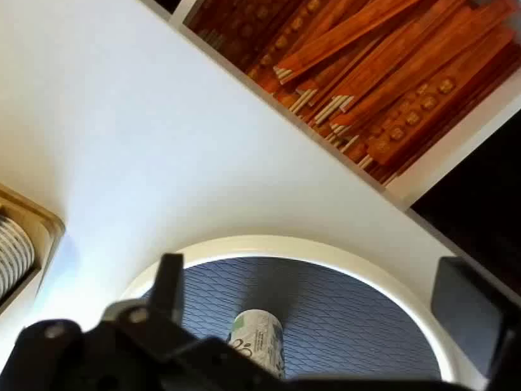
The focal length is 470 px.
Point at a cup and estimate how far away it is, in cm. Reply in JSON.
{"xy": [260, 336], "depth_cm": 50.3}
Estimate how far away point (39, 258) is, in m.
0.561
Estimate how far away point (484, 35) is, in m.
0.491
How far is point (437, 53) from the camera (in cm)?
51.1
